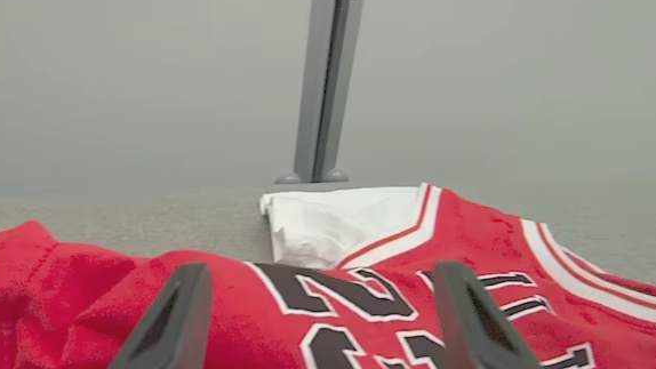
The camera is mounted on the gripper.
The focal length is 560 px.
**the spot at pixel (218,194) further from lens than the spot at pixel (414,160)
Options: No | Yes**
No

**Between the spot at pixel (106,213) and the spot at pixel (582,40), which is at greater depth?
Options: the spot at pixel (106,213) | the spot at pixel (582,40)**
the spot at pixel (582,40)

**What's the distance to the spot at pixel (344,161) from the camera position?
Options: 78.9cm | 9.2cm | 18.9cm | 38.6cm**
78.9cm

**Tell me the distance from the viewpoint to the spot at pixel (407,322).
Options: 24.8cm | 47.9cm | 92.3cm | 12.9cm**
24.8cm

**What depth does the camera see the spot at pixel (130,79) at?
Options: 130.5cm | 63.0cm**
63.0cm

